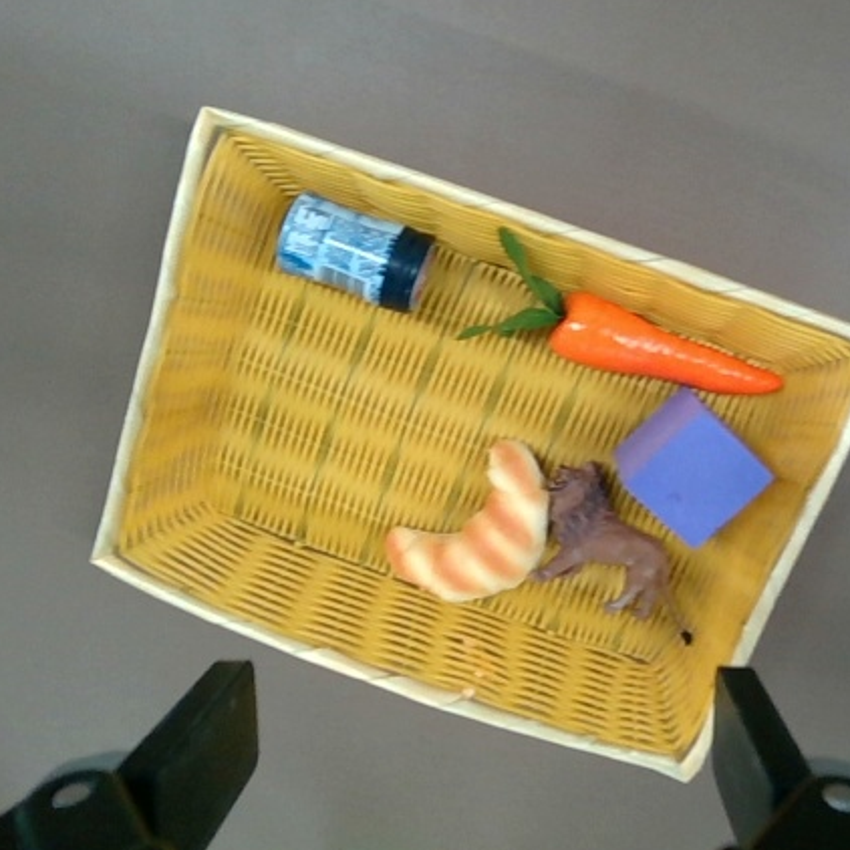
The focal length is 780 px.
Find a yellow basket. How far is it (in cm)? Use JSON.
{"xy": [305, 417], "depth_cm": 50.0}
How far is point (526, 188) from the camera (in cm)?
46.8
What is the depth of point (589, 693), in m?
0.494
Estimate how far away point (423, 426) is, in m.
0.497
